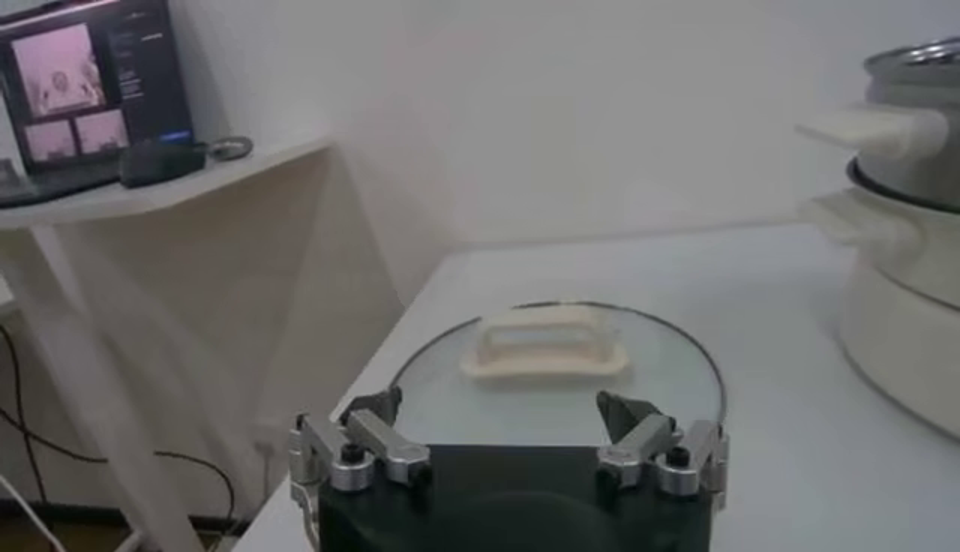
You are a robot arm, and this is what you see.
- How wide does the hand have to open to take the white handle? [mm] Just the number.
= 53
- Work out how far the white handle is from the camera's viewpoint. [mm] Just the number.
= 407
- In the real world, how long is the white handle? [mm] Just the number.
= 113
